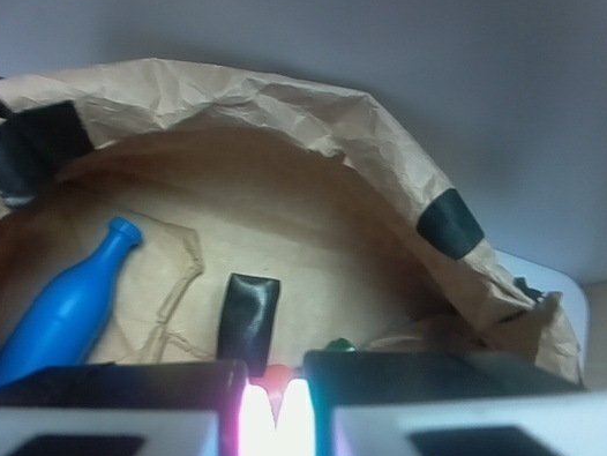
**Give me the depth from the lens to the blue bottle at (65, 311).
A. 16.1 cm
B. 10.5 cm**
A. 16.1 cm

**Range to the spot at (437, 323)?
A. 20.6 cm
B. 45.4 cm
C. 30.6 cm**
A. 20.6 cm

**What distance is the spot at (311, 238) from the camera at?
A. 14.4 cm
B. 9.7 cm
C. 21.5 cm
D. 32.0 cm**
C. 21.5 cm

